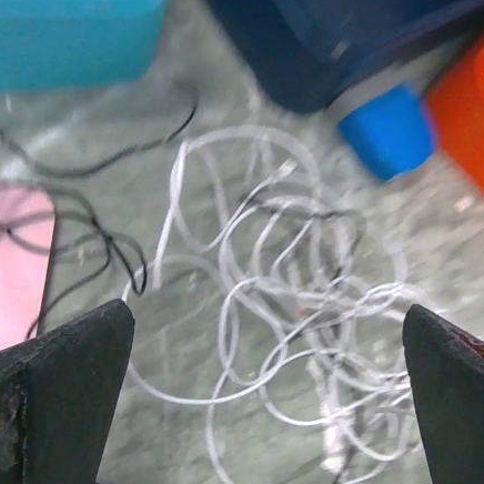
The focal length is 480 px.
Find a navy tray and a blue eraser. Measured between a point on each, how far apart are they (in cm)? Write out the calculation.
Navy tray: at (316, 34), depth ≈ 19.6 cm
Blue eraser: at (385, 130), depth ≈ 24.3 cm
Gap across the image ≈ 4.7 cm
Depth gap = 24.3 - 19.6 = 4.7 cm
Distance = √(gap across the image² + depth gap²) = √(4.7² + 4.7²) = 6.6 cm
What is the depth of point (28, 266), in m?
0.19
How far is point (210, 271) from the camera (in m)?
0.21
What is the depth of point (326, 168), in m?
0.25
